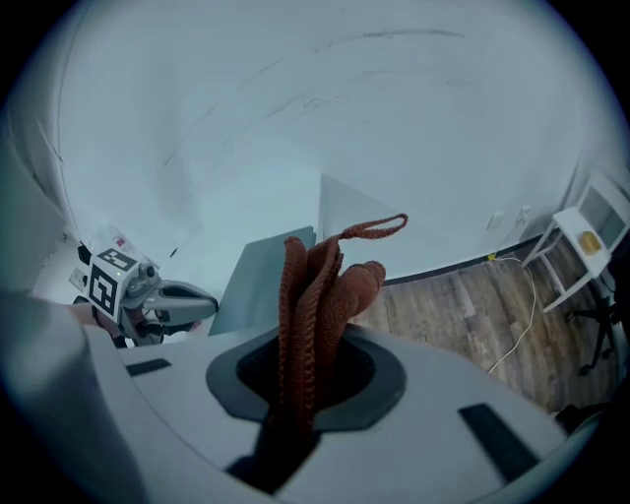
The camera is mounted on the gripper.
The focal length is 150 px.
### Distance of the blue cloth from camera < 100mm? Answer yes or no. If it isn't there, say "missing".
missing

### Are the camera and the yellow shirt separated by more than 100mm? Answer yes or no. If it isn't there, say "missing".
missing

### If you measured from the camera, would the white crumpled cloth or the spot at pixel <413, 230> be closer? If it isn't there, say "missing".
missing

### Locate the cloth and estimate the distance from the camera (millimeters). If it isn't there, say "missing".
<317, 290>, 78mm

